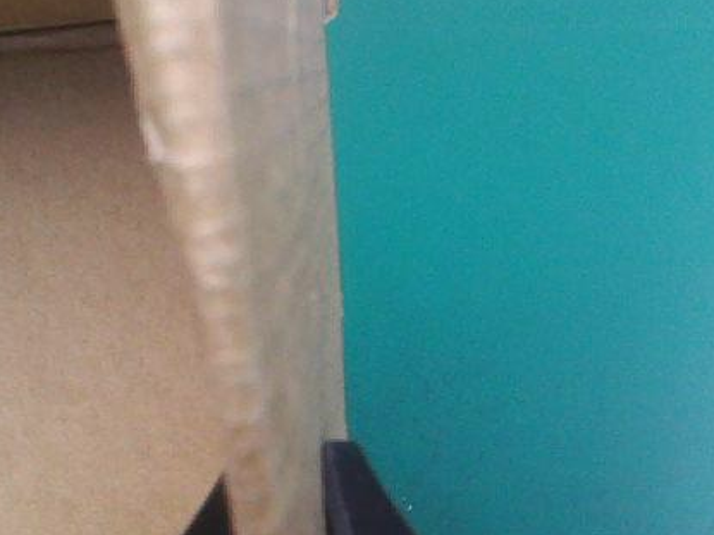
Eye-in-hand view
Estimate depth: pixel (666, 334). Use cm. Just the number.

45.1

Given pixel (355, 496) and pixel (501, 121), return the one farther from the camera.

pixel (501, 121)

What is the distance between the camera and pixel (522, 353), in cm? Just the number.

47.3

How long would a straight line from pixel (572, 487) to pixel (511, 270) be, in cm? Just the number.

12.8

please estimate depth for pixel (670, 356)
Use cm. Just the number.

44.4

